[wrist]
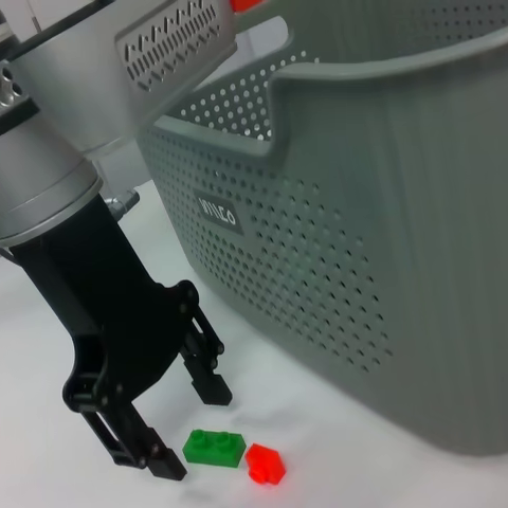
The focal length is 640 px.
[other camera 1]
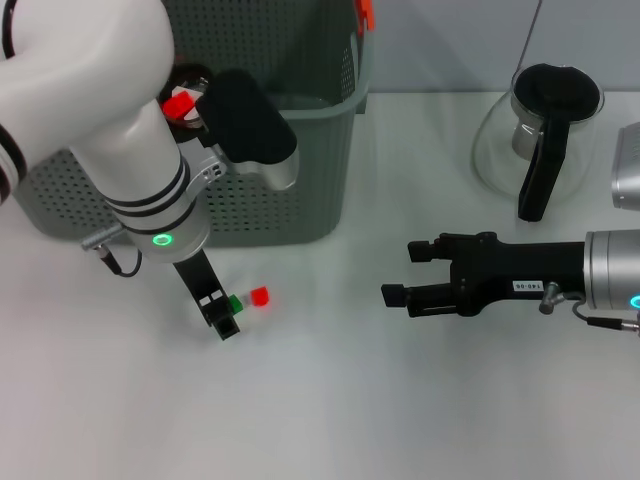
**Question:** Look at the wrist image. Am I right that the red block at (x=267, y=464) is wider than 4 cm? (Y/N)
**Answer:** N

